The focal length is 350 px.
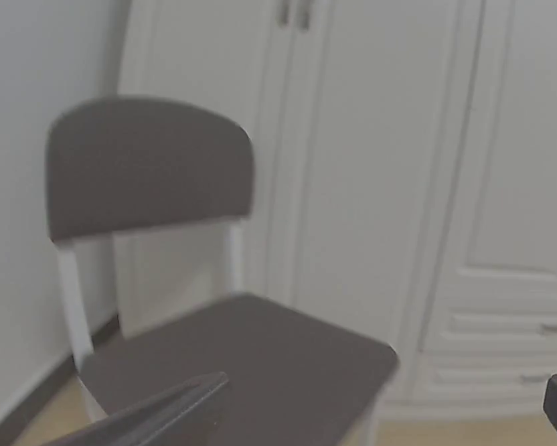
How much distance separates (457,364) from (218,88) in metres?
0.913

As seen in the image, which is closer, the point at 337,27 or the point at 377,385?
the point at 377,385

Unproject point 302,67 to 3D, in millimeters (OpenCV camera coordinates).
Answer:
(40, -327, 702)

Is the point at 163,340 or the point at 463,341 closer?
the point at 163,340

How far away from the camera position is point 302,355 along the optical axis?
0.533 m

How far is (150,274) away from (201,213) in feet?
1.113

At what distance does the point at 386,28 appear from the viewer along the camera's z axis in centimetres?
64.7

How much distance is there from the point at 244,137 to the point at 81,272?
2.380ft

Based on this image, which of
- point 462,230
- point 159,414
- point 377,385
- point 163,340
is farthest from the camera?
point 462,230

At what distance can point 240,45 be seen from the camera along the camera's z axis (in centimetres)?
71.5

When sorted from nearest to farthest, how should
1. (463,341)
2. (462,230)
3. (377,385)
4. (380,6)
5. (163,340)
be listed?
(377,385), (163,340), (380,6), (462,230), (463,341)

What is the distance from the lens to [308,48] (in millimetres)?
690

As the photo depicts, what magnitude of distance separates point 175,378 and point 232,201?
33.8cm

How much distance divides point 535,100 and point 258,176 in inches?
26.10

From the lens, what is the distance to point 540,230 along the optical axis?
0.685m

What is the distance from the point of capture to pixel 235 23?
706 millimetres

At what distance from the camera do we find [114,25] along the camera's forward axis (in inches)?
38.54

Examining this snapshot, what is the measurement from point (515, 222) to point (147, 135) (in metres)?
0.786

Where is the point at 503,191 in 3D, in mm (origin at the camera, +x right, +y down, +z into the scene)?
(511, -73, 681)

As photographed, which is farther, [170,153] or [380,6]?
[380,6]

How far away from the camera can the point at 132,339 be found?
0.549 m

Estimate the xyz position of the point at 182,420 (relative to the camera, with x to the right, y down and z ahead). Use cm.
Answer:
(-2.6, 4.7, 8.1)

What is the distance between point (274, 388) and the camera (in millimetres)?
458
